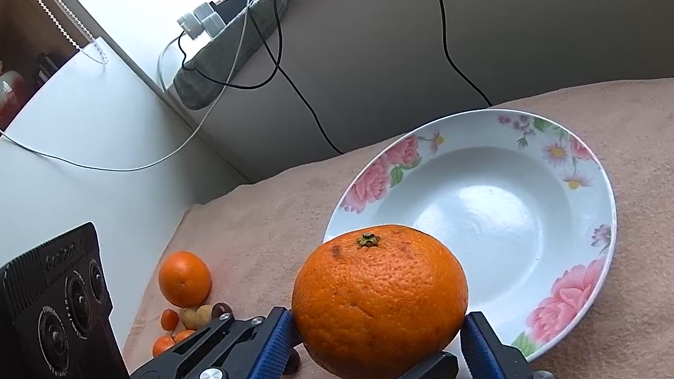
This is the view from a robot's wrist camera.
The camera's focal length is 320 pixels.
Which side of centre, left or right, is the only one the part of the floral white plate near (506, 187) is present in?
right
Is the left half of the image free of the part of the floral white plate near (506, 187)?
yes
